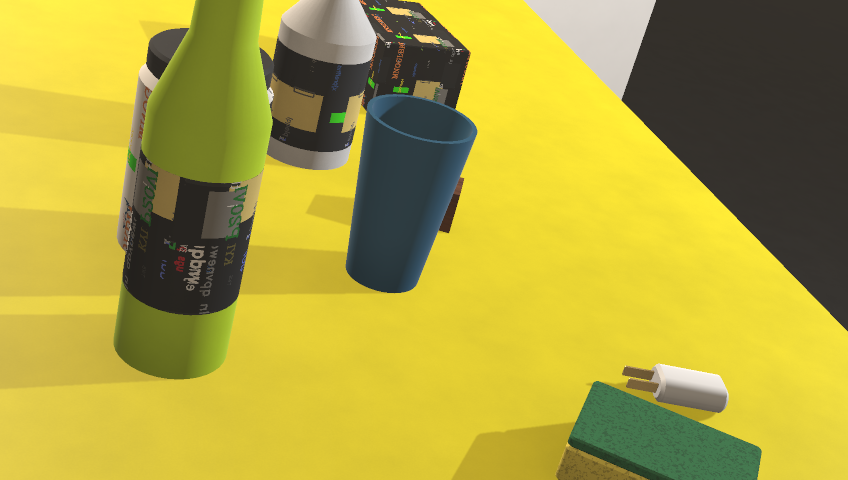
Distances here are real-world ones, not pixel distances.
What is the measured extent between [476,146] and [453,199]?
0.571 ft

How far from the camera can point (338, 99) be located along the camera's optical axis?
829 millimetres

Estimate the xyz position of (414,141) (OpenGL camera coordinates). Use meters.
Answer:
(-0.005, 0.057, -0.664)

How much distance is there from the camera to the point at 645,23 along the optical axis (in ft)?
9.253

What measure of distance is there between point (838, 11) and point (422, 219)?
4851mm

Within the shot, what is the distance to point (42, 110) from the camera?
2.718ft

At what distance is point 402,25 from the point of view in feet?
3.259

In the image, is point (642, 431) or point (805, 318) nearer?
point (642, 431)

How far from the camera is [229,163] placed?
1.775 ft

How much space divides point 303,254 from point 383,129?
4.50 inches

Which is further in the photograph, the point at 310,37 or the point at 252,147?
the point at 310,37

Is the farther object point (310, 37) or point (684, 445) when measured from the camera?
point (310, 37)

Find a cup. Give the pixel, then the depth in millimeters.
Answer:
[404,187], 681 millimeters

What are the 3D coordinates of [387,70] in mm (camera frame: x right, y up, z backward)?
(-30, 140, -955)

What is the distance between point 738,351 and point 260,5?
41.3cm

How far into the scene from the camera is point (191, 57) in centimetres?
52.8

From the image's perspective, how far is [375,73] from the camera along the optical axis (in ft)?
3.147

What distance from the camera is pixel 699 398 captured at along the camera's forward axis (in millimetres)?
683
